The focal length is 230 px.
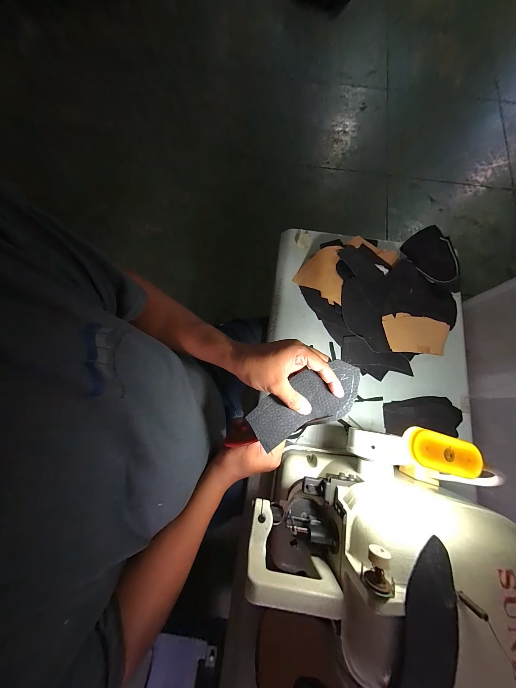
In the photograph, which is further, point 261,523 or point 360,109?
point 360,109

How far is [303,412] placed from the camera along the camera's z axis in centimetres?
32.9

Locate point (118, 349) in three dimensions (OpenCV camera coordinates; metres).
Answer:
(-0.161, 0.007, 0.260)

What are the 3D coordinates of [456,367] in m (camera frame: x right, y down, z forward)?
(0.500, 0.059, 0.569)

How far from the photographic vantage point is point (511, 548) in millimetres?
244

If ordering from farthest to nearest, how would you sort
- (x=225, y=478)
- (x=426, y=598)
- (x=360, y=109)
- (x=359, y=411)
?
(x=360, y=109), (x=359, y=411), (x=225, y=478), (x=426, y=598)

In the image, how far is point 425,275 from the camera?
0.62 meters

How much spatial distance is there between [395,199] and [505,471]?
1.82m

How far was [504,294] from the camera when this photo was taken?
104.6 cm

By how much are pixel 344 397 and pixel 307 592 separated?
0.22 m

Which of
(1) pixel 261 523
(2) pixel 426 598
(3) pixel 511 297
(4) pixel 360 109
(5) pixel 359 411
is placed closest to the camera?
(2) pixel 426 598

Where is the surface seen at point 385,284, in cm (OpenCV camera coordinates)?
(32.2, -14.9, 56.9)

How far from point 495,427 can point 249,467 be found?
1284 millimetres

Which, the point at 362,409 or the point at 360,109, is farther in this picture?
the point at 360,109

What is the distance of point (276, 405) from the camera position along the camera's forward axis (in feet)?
1.09

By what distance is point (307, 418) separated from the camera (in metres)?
0.34

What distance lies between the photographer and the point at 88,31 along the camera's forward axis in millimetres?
283

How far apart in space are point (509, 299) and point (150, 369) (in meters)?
1.49

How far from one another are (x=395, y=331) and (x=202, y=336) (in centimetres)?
46.7

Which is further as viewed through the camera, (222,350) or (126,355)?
(222,350)

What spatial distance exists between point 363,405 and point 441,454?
1.164 ft

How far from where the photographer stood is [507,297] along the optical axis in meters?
1.03

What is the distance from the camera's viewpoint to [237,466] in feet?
1.14
